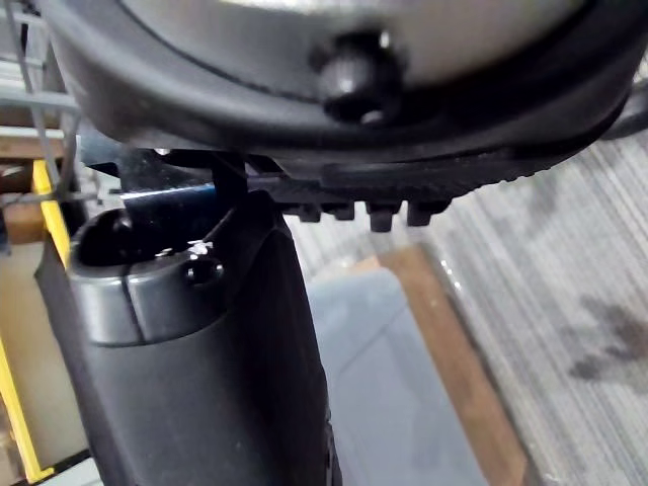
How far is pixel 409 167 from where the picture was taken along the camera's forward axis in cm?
6.5

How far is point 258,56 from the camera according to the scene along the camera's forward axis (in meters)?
0.044

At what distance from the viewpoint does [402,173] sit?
0.068m

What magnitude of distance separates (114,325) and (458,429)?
2.167 ft

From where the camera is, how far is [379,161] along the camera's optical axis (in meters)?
0.057

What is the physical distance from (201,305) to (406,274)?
0.584 m

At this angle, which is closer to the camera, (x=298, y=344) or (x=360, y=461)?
(x=298, y=344)

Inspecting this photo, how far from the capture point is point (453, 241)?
0.669 metres

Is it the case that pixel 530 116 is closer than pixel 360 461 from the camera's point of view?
Yes

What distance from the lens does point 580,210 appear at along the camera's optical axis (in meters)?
0.522

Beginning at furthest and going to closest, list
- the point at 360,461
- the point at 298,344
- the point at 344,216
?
the point at 360,461 > the point at 344,216 > the point at 298,344

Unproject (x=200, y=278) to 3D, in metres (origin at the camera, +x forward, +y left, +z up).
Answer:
(0.047, 0.020, -0.005)

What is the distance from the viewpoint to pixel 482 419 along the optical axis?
25.60 inches

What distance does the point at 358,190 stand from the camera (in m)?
0.082

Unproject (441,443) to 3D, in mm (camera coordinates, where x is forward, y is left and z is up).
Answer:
(500, -182, -319)

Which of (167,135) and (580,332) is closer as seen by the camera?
(167,135)

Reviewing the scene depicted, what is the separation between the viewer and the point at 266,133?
4.9 centimetres

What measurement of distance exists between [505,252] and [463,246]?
80mm

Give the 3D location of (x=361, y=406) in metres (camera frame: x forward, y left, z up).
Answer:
(0.372, -0.039, -0.192)

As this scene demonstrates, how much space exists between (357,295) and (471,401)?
0.404m

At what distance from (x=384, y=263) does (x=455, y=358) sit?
0.283 meters

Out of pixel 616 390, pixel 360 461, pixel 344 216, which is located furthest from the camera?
pixel 616 390

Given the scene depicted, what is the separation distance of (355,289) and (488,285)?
0.364m
